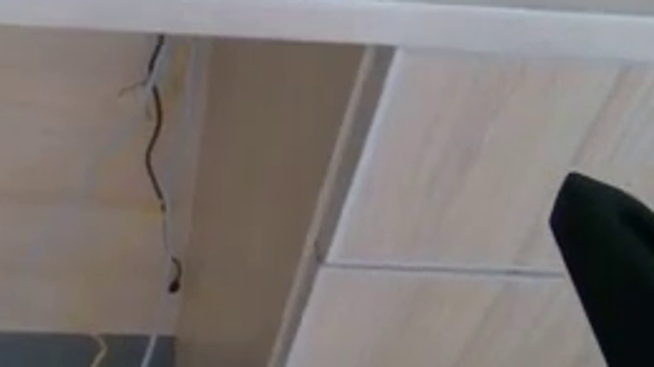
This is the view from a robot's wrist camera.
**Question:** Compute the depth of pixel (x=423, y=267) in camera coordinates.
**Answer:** 44.3 centimeters

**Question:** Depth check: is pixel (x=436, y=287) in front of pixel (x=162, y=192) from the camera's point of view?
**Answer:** Yes

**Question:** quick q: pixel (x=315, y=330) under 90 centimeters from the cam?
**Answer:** Yes

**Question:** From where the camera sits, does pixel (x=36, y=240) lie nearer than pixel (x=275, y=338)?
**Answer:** No

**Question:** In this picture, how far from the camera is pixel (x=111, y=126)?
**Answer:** 88.8 centimeters

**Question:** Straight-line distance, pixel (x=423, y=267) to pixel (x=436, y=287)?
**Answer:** 1.8 centimeters

